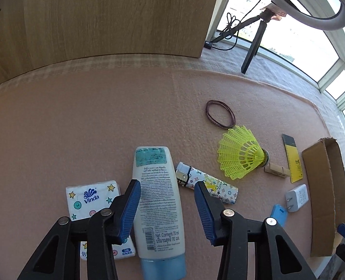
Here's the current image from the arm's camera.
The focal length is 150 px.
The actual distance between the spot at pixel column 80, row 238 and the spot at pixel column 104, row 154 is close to four inches.
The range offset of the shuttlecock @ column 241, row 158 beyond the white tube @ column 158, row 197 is one inch.
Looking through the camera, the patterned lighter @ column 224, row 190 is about six inches away.
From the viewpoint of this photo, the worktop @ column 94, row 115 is seven inches away.
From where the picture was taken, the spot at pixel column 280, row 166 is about eight inches away.
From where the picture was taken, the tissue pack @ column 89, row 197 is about four inches away.
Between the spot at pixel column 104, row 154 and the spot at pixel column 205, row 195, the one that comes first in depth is the spot at pixel column 205, row 195.
